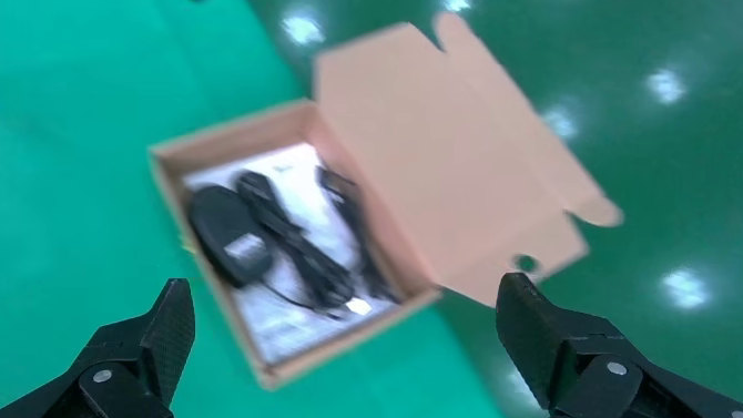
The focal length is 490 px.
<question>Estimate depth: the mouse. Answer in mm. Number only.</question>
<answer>447</answer>
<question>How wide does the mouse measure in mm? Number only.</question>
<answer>55</answer>
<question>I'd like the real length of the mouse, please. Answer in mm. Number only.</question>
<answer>103</answer>
